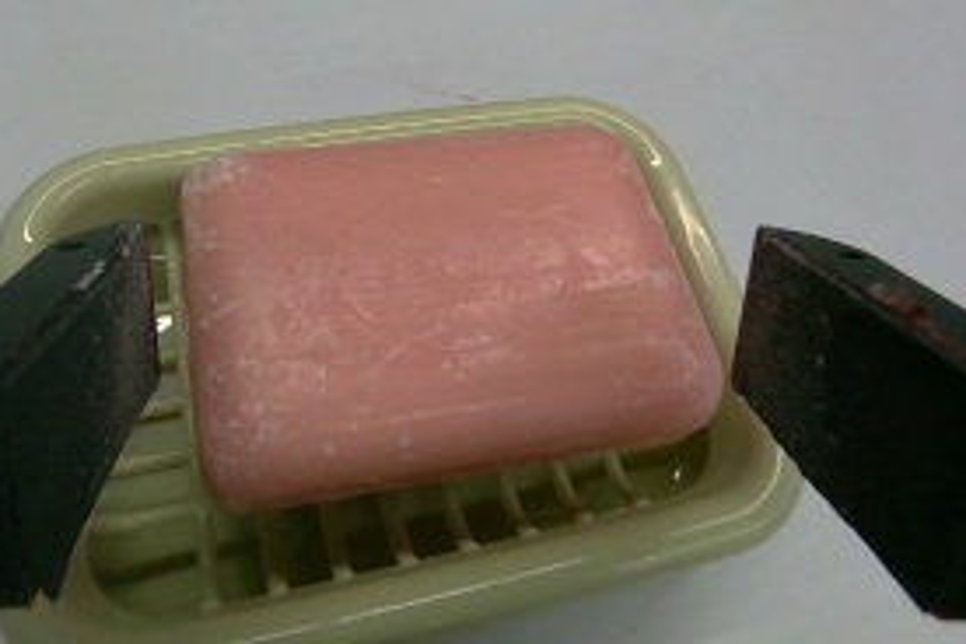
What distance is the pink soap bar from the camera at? ~10.6 centimetres.
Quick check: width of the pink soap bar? ~5.0 centimetres.
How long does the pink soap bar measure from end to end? ~7.4 centimetres.
